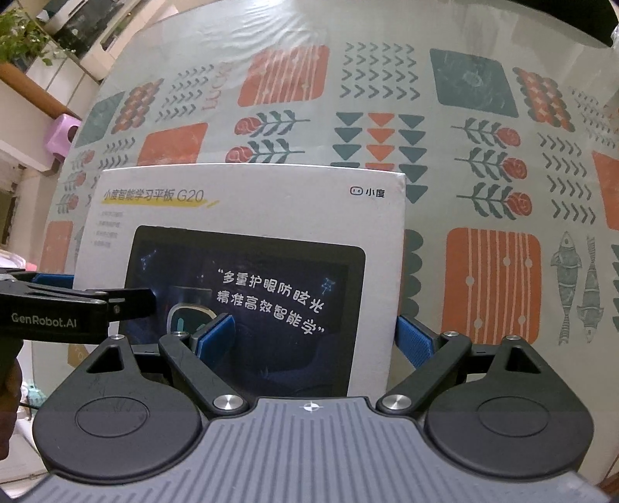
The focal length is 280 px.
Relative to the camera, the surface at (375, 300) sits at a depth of 5 in.
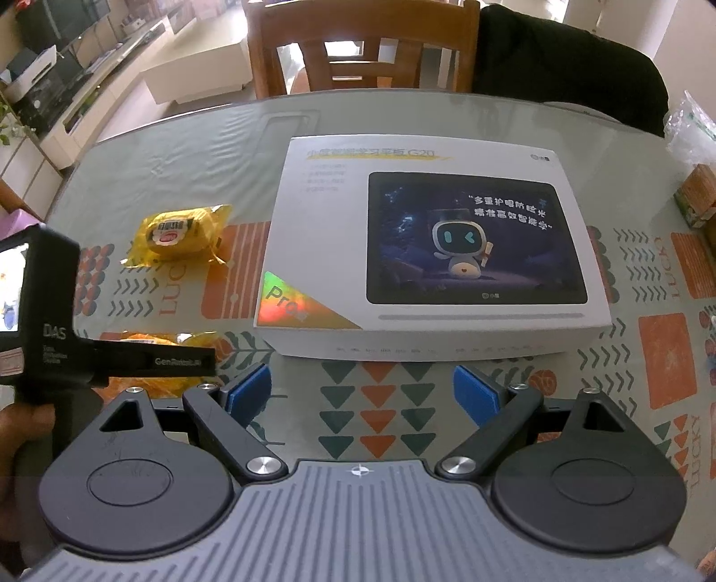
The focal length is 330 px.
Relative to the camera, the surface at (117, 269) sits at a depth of 12 in.
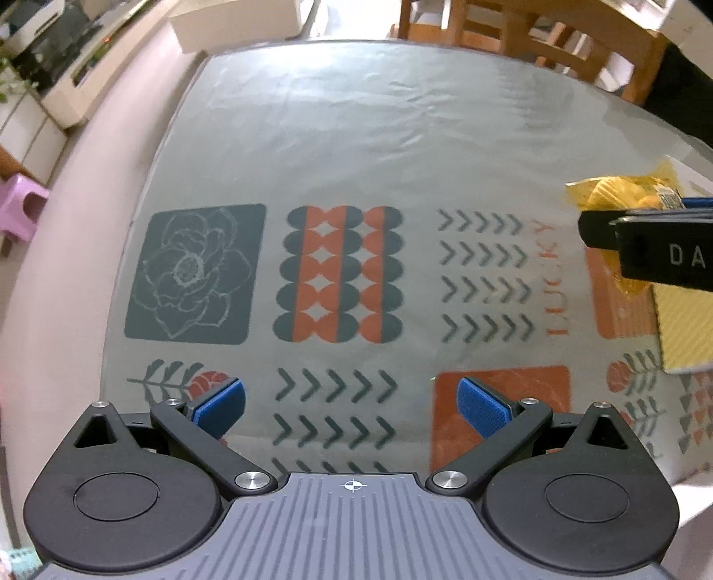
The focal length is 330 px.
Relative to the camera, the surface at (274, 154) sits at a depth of 9 in.
